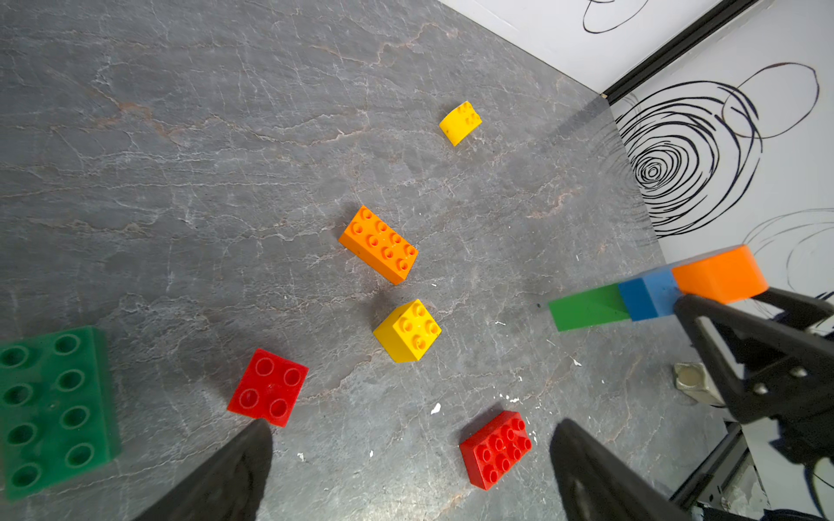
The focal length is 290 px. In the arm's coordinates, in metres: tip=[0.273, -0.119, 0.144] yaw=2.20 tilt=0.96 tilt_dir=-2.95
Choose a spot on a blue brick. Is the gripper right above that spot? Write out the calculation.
Blue brick: pixel (650, 294)
Spot straight below the gripper: (314, 404)
Offset right in the picture ≈ 0.219 m
Offset up in the picture ≈ 0.073 m
Picture right, in the arm's axes = (cos(yaw), sin(yaw)) = (cos(2.20), sin(2.20)) = (-0.589, 0.808)
Picture up, in the arm's axes = (-sin(yaw), cos(yaw)) = (-0.808, -0.589)
Move = offset right × picture right + offset up × picture up = 0.219 × (-0.589, 0.808) + 0.073 × (-0.808, -0.589) = (-0.188, 0.134) m
Goal = tip + move = (0.273, -0.119) + (-0.188, 0.134) = (0.085, 0.015) m
Length of the move = √((-0.188)² + 0.134²) = 0.231 m
Lined up (within 0.02 m)? 0.231 ≥ 0.02, so no
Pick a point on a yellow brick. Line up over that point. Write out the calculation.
Yellow brick: pixel (409, 330)
Spot straight below the gripper: (314, 404)
Offset right in the picture ≈ 0.054 m
Offset up in the picture ≈ 0.047 m
Picture right, in the arm's axes = (cos(yaw), sin(yaw)) = (cos(2.20), sin(2.20)) = (-0.589, 0.808)
Picture up, in the arm's axes = (-sin(yaw), cos(yaw)) = (-0.808, -0.589)
Move = offset right × picture right + offset up × picture up = 0.054 × (-0.589, 0.808) + 0.047 × (-0.808, -0.589) = (-0.070, 0.016) m
Goal = tip + move = (0.273, -0.119) + (-0.070, 0.016) = (0.203, -0.103) m
Length of the move = √((-0.070)² + 0.016²) = 0.072 m
Already lined up (within 0.02 m)? 0.072 ≥ 0.02, so no
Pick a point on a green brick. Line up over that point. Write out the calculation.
Green brick: pixel (597, 306)
Spot straight below the gripper: (314, 404)
Offset right in the picture ≈ 0.239 m
Offset up in the picture ≈ 0.076 m
Picture right, in the arm's axes = (cos(yaw), sin(yaw)) = (cos(2.20), sin(2.20)) = (-0.589, 0.808)
Picture up, in the arm's axes = (-sin(yaw), cos(yaw)) = (-0.808, -0.589)
Move = offset right × picture right + offset up × picture up = 0.239 × (-0.589, 0.808) + 0.076 × (-0.808, -0.589) = (-0.202, 0.148) m
Goal = tip + move = (0.273, -0.119) + (-0.202, 0.148) = (0.071, 0.029) m
Length of the move = √((-0.202)² + 0.148²) = 0.250 m
Already lined up (within 0.02 m)? 0.250 ≥ 0.02, so no
